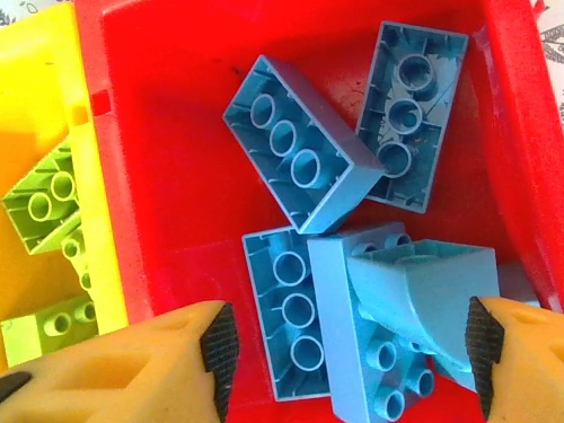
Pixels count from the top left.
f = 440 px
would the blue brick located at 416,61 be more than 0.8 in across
Yep
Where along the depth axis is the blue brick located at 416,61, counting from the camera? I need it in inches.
Approx. 6.1 in
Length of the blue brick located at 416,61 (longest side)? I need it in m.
Approx. 0.063 m
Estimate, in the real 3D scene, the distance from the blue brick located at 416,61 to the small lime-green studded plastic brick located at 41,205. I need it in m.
Approx. 0.181 m
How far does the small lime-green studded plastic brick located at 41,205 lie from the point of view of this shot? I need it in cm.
Approx. 20.1 cm
